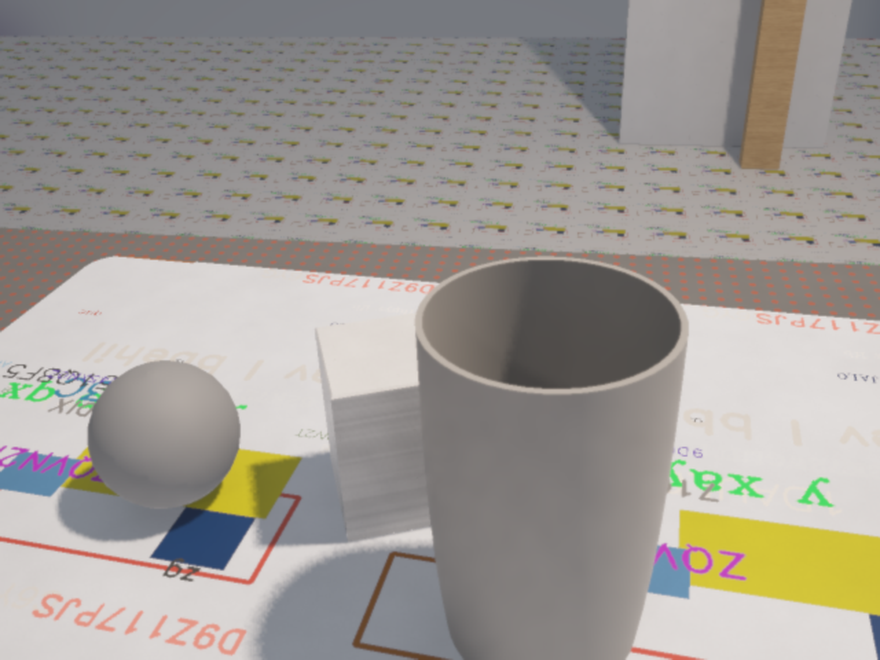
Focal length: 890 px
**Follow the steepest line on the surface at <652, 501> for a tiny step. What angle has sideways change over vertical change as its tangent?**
1 degree.

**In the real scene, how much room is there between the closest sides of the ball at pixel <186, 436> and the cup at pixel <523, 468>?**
9.2 cm.

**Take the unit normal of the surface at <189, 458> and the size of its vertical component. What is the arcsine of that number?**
12 degrees.

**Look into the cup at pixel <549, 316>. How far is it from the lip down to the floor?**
10.8 cm.

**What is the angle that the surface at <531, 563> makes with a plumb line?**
2 degrees.

